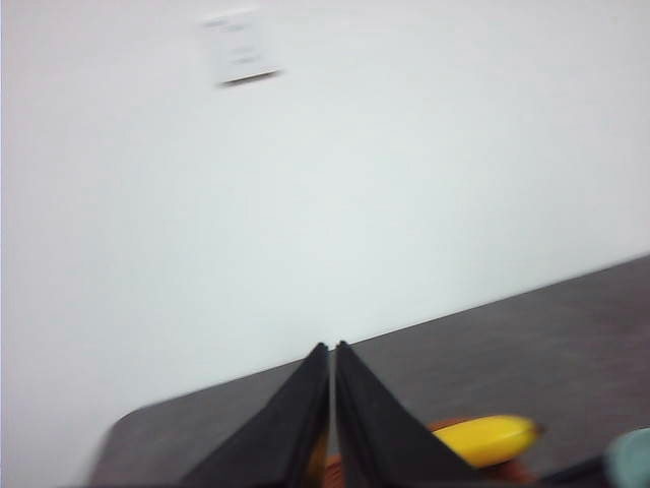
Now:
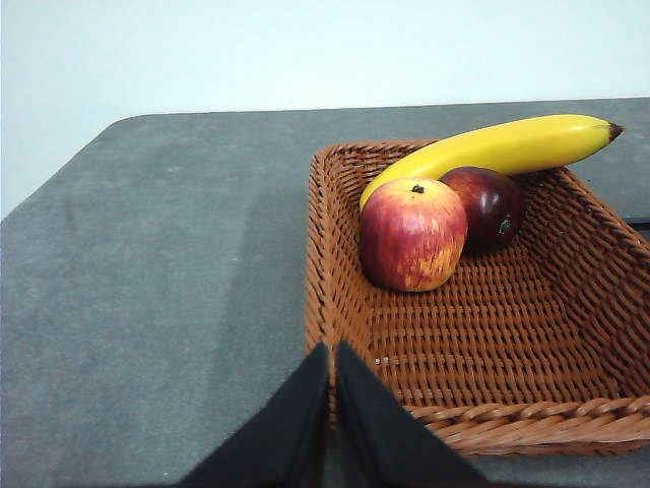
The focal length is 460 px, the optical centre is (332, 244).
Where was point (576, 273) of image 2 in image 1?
out of view
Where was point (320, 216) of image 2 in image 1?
out of view
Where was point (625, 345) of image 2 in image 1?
out of view
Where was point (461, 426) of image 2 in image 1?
out of view
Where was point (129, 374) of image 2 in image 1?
out of view
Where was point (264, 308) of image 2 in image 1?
out of view
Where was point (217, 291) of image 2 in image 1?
out of view
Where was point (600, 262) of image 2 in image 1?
out of view
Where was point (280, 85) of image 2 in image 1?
[244, 356]
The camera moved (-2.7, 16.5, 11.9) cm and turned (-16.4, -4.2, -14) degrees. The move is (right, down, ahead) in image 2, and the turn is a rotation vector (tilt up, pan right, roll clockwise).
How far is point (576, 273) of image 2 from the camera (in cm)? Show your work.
Match in image 1: out of view, so can't triangulate
Depth ≈ 30.2 cm
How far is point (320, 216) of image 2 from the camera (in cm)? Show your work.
Match in image 1: out of view, so can't triangulate
Depth ≈ 30.2 cm
